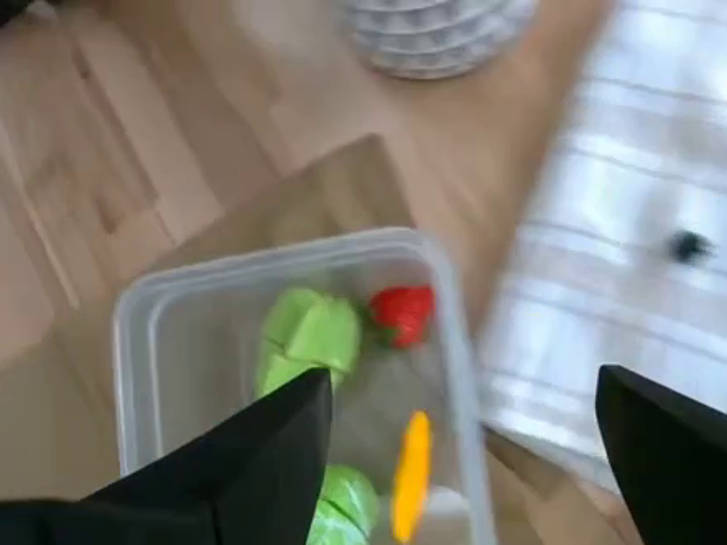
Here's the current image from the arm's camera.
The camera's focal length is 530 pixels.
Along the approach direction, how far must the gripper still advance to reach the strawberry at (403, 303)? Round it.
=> 15 centimeters
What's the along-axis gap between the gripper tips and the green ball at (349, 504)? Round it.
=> 10 centimeters
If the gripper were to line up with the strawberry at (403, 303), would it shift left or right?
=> Left
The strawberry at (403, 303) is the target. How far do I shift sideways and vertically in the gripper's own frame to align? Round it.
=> Left by 2 centimeters and down by 4 centimeters
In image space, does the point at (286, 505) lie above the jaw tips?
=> No
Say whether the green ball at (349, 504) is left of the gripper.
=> Yes
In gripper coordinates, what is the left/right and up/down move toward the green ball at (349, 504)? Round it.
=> Left by 4 centimeters and down by 12 centimeters
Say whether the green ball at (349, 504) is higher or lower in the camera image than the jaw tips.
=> Lower
